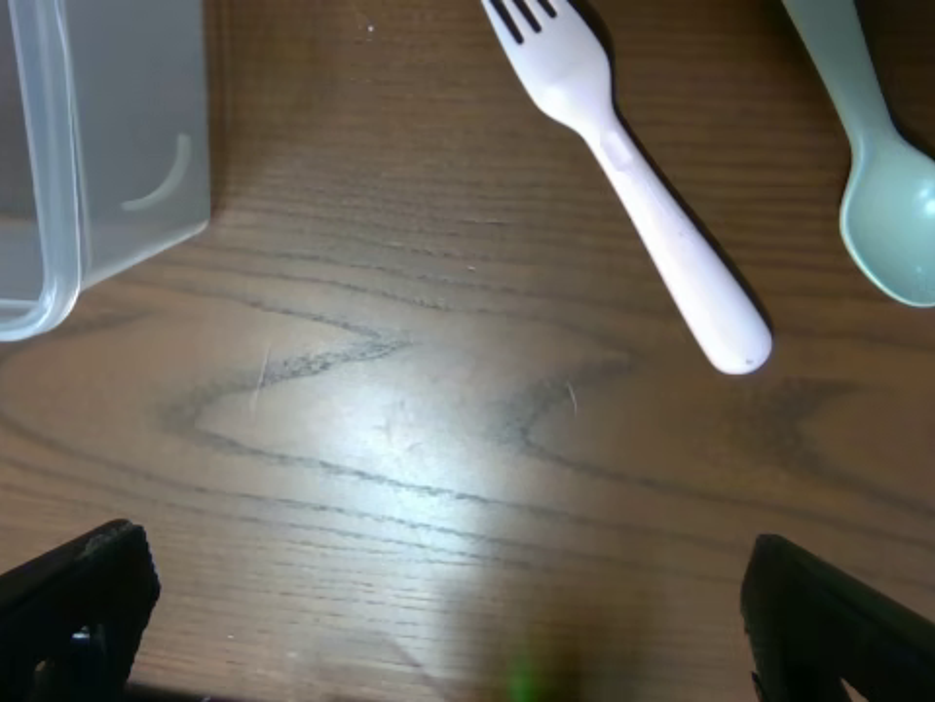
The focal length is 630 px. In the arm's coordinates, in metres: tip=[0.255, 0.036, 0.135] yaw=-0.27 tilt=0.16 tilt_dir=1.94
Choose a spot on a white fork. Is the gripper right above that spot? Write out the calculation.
White fork: pixel (554, 49)
Spot straight below the gripper: (480, 325)
Offset right in the picture ≈ 0.022 m
Offset up in the picture ≈ 0.092 m
Picture right, in the arm's axes = (cos(yaw), sin(yaw)) = (cos(-0.27), sin(-0.27)) = (0.964, -0.267)
Picture up, in the arm's axes = (-sin(yaw), cos(yaw)) = (0.267, 0.964)
Move = offset right × picture right + offset up × picture up = 0.022 × (0.964, -0.267) + 0.092 × (0.267, 0.964) = (0.046, 0.083) m
New position = tip + move = (0.255, 0.036) + (0.046, 0.083) = (0.301, 0.119) m
Distance to move = √(0.046² + 0.083²) = 0.095 m
Lined up (within 0.02 m)? 0.095 ≥ 0.02, so no
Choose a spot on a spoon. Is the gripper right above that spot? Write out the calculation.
Spoon: pixel (900, 221)
Spot straight below the gripper: (480, 325)
Offset right in the picture ≈ 0.134 m
Offset up in the picture ≈ 0.042 m
Picture right, in the arm's axes = (cos(yaw), sin(yaw)) = (cos(-0.27), sin(-0.27)) = (0.964, -0.267)
Picture up, in the arm's axes = (-sin(yaw), cos(yaw)) = (0.267, 0.964)
Move = offset right × picture right + offset up × picture up = 0.134 × (0.964, -0.267) + 0.042 × (0.267, 0.964) = (0.140, 0.005) m
New position = tip + move = (0.255, 0.036) + (0.140, 0.005) = (0.395, 0.041) m
Distance to move = √(0.140² + 0.005²) = 0.140 m
Lined up (within 0.02 m)? 0.140 ≥ 0.02, so no
